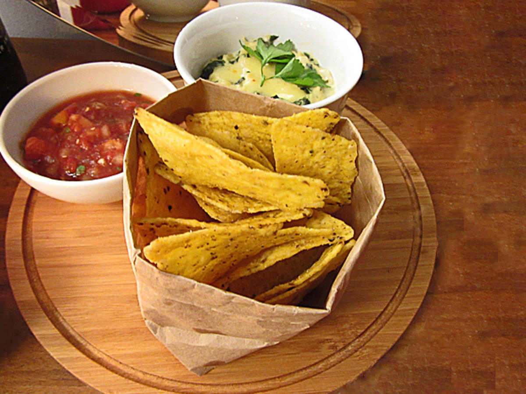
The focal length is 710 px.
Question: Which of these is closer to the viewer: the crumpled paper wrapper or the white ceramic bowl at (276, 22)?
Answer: the crumpled paper wrapper

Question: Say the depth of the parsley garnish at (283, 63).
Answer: 43.9 cm

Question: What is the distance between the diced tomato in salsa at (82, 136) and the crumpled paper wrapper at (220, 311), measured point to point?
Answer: 15.1 cm

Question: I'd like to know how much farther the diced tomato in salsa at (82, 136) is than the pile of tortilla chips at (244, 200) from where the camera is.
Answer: 5.8 cm

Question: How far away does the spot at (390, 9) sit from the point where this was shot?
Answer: 61.8 cm

